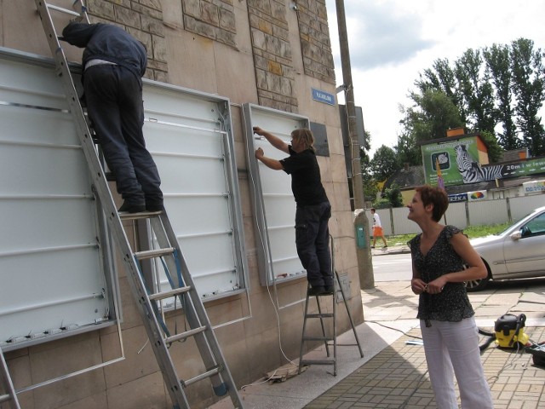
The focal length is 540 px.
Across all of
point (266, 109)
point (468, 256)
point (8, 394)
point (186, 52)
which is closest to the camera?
point (8, 394)

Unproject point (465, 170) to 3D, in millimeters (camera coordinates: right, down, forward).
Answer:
(16387, -2858, 45719)

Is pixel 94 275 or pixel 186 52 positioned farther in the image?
pixel 186 52

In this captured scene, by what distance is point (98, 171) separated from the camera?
390 cm

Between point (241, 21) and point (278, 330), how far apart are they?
3.78m

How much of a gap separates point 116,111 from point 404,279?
38.1 feet

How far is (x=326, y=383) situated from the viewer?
568cm

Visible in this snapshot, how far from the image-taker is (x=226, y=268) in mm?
5762

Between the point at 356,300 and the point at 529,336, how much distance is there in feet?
8.49

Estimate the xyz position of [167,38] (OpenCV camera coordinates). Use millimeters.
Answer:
(-1051, -1656, 5379)

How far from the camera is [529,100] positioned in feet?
241

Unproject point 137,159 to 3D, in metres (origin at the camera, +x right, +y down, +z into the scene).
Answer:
(-1.05, -0.35, 4.20)

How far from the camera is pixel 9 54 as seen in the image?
3879mm

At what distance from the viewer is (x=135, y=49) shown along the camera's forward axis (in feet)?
14.1

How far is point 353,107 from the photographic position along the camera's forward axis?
1150cm

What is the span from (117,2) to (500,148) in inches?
2448

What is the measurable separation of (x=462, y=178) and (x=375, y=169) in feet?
97.5

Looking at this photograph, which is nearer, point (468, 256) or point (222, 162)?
point (468, 256)

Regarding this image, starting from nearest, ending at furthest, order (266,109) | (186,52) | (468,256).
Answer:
(468,256), (186,52), (266,109)

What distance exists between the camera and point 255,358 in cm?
605

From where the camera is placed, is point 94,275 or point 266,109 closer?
point 94,275

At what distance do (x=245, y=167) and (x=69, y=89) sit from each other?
2.58 metres

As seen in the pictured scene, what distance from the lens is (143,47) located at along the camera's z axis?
177 inches
